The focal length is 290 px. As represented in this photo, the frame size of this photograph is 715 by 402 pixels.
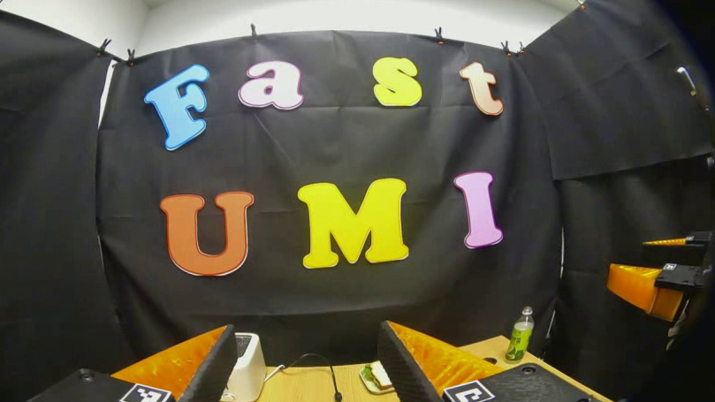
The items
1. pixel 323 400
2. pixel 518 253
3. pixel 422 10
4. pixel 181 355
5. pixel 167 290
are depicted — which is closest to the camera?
pixel 181 355

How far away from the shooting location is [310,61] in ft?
2.897

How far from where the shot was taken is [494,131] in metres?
0.970

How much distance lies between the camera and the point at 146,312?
67.0 cm

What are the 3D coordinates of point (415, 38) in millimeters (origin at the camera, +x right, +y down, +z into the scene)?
(269, -750, 965)

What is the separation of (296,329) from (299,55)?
1.058 m

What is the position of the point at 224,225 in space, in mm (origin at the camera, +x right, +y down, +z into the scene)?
(-396, 85, 777)

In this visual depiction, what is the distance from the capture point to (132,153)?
722 mm

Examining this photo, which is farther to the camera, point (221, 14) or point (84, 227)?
point (221, 14)

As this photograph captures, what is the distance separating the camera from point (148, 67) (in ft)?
2.497

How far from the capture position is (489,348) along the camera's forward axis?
2.369 feet

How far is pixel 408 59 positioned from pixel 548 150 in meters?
0.714

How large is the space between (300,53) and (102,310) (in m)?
1.221

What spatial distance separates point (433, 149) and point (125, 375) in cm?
97.2

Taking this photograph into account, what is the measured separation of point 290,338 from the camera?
770 mm

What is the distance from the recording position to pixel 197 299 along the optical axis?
0.723 metres

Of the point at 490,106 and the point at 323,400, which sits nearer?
the point at 323,400

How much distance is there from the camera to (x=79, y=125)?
55.6 cm

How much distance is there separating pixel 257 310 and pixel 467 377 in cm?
82.2

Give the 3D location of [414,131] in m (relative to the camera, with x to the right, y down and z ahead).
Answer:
(0.198, -0.267, 0.922)

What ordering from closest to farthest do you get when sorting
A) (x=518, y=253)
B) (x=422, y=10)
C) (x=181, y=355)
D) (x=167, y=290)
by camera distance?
1. (x=181, y=355)
2. (x=167, y=290)
3. (x=518, y=253)
4. (x=422, y=10)

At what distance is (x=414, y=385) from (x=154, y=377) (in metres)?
0.103

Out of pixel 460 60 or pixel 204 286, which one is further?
pixel 460 60
